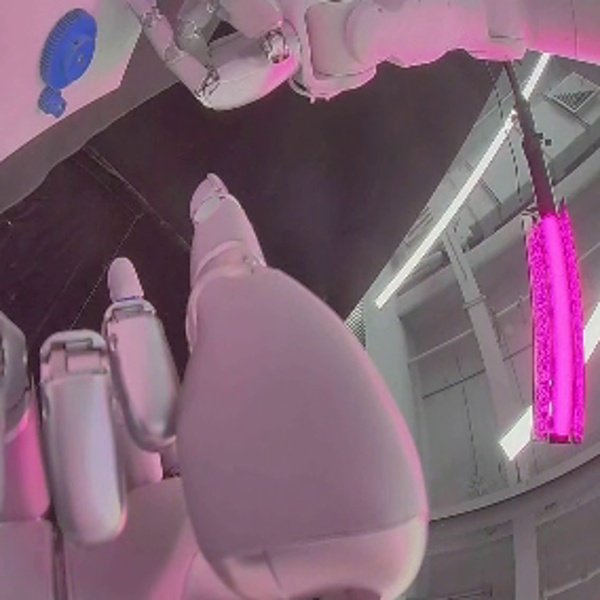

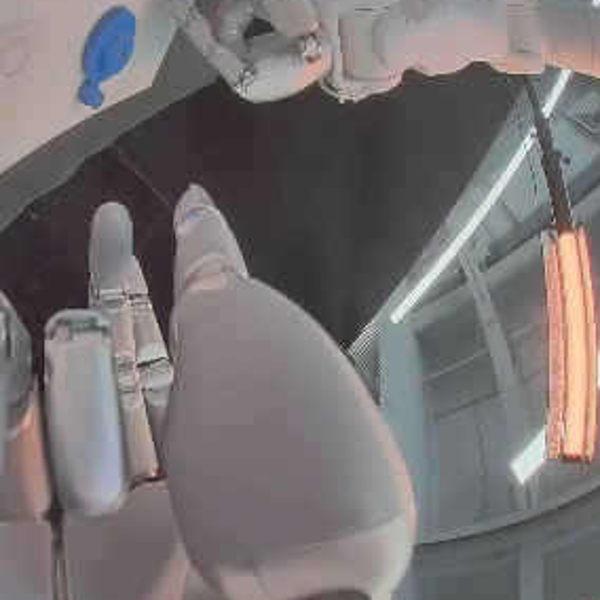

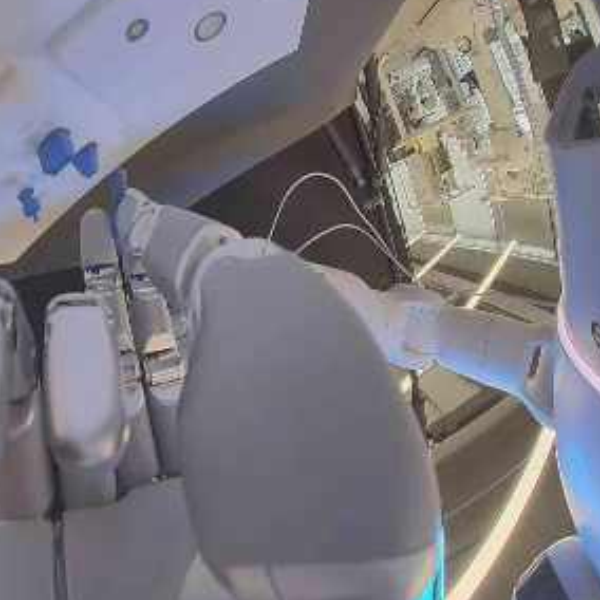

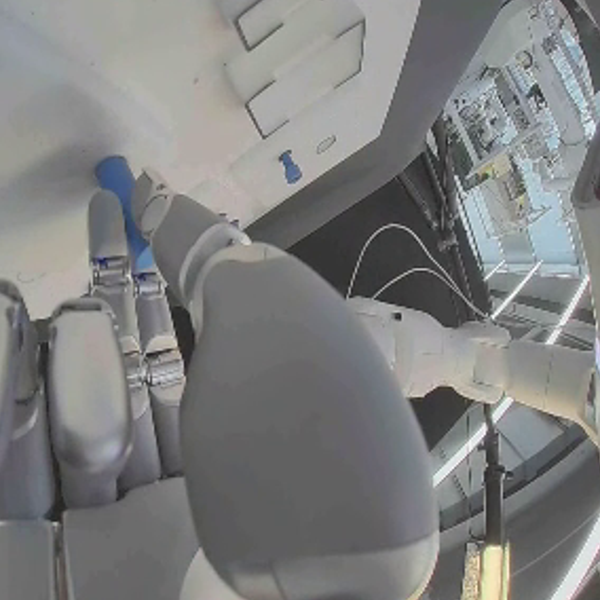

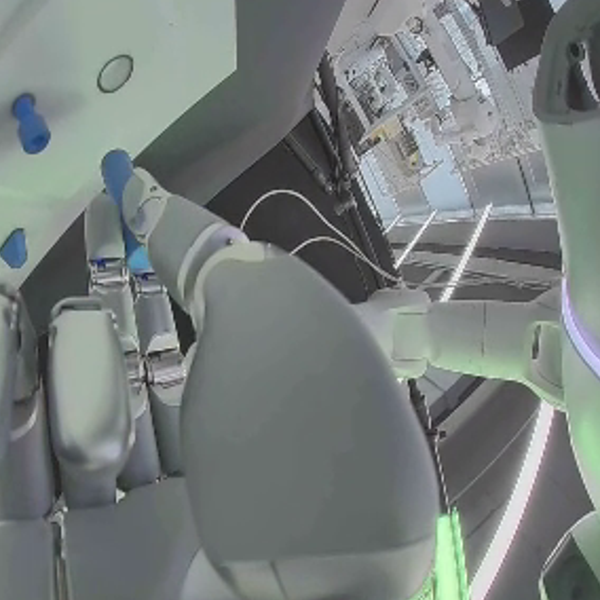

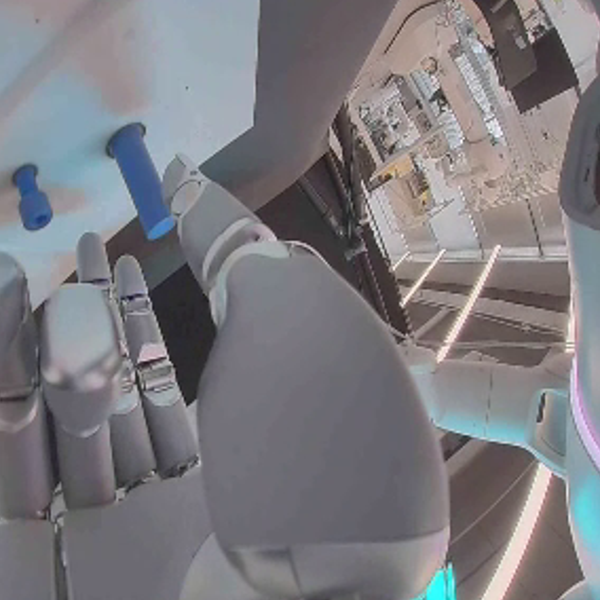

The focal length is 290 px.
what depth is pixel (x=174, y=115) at 5.2 inches
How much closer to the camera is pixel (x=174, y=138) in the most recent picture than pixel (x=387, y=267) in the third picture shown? 23.2 inches
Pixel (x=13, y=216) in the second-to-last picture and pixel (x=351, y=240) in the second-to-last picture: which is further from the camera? pixel (x=351, y=240) in the second-to-last picture
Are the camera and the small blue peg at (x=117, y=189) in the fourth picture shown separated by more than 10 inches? no
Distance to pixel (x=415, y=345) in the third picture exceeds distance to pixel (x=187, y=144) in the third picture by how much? 5.7 inches
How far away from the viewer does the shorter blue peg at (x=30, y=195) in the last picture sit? 2.8 inches
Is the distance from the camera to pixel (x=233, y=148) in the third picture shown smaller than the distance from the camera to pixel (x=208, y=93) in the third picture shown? no
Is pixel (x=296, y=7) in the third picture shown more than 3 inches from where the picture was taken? yes
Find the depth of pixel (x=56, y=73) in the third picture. 3.7 inches
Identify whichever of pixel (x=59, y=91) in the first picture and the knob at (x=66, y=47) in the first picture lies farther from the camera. pixel (x=59, y=91) in the first picture
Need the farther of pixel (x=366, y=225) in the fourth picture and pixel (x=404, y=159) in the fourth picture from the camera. pixel (x=366, y=225) in the fourth picture
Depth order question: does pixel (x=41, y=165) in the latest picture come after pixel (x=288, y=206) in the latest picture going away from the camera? no
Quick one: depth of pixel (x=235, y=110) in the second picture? 31.1 inches
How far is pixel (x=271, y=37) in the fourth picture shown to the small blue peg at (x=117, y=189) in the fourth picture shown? 3.4 inches
